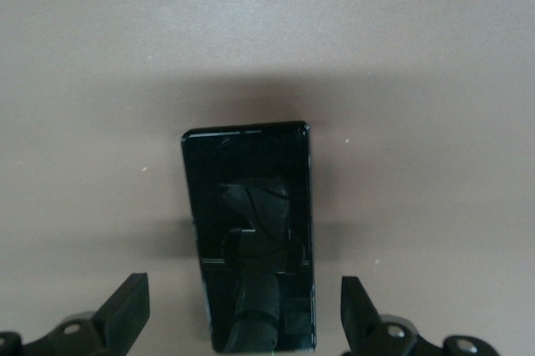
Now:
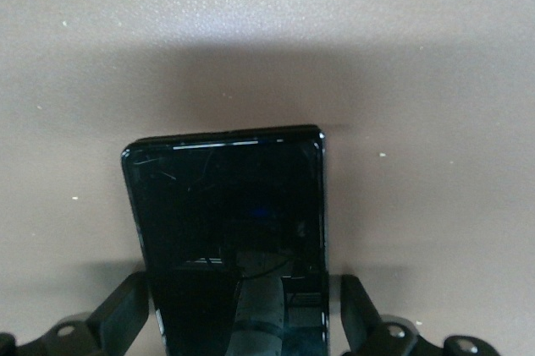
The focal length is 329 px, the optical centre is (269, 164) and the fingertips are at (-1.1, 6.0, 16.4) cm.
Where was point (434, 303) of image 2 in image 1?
[387, 248]
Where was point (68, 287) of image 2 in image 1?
[134, 240]
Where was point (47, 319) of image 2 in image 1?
[113, 274]
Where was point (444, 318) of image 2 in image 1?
[395, 258]
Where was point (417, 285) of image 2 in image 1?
[374, 236]
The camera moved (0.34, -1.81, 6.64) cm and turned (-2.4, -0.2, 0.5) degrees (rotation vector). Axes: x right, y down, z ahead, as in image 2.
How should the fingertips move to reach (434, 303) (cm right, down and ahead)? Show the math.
In image 1: (387, 248)
Lens distortion: small
Corrected for the turn = (387, 248) rotated by (2.4, 0.2, -0.5) degrees = (388, 233)
Shift in y = 233 - 303 = -70 px
Pixels from centre = 233 - 164 = 69 px
Depth = (focal length × move down - pixels from centre × move ahead) / shift = (329 × (-1.81) - 69 × 6.64) / (-70) = (-595.49 - 458.16) / (-70) = -1053.65 / (-70) = 15.1 cm
Right of the camera ≈ 7.7 cm
Down from the camera ≈ 6.5 cm
From the fingertips = (right, down, depth) - fingertips = (7.7, 6.5, 15.1) - (-1.1, 6.0, 16.4) = (8.8, 0.5, -1.3) cm
Between the fingers? no
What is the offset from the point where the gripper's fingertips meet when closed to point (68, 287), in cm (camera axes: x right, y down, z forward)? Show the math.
In image 1: (134, 240)
Lens distortion: small
Corrected for the turn = (134, 240) rotated by (2.4, 0.2, -0.5) degrees = (137, 227)
Shift in x = 137 - 68 = 69 px
Pixels from centre = 137 - 269 = -132 px
Depth = (focal length × move right - pixels from centre × move ahead) / shift = (329 × 0.34 - (-132) × 6.64) / 69 = (111.86 - (-876.48)) / 69 = 988.34 / 69 = 14.3 cm
Right of the camera = (x - centre x) × depth / focal length = (68 - 269) × 14.3 / 329 = -8.7 cm
Down from the camera = (y - centre y) × depth / focal length = (287 - 164) × 14.3 / 329 = 5.3 cm
From the fingertips = (right, down, depth) - fingertips = (-8.7, 5.3, 14.3) - (-1.1, 6.0, 16.4) = (-7.6, -0.7, -2.1) cm
Between the fingers? no
